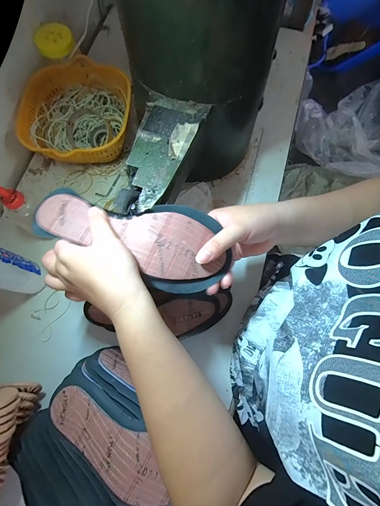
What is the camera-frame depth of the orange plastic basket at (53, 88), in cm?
50.4
